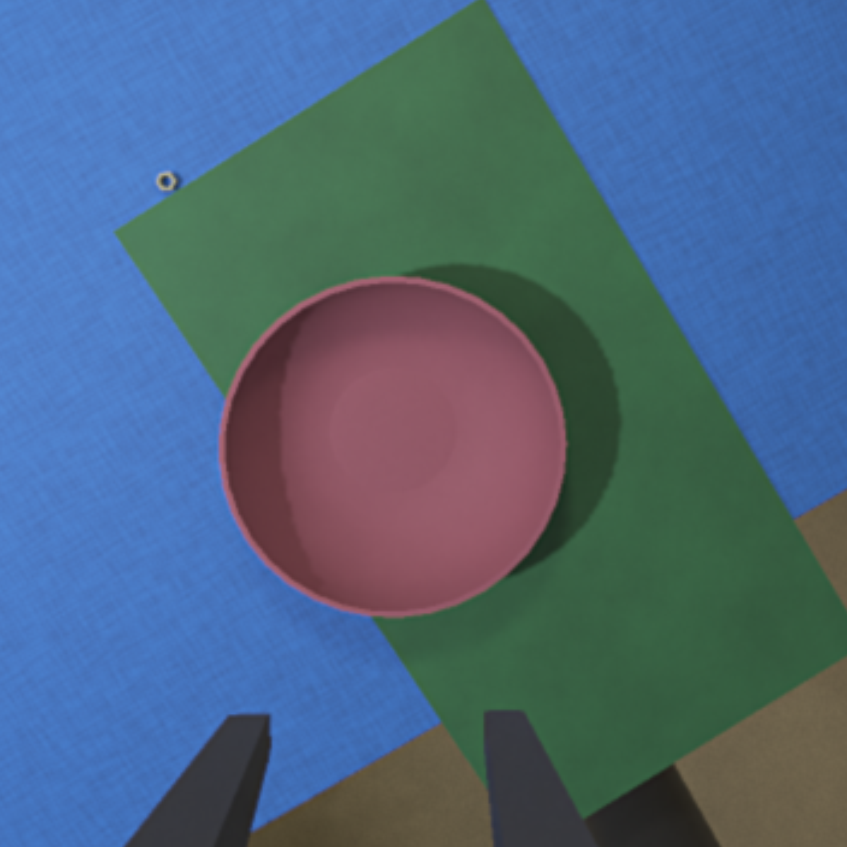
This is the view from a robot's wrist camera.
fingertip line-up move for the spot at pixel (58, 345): 7.8 inches to the left, 1.1 inches up
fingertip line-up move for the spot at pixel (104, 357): 6.8 inches to the left, 0.8 inches up
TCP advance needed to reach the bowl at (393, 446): 13.1 inches
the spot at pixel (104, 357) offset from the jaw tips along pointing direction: 13.1 inches
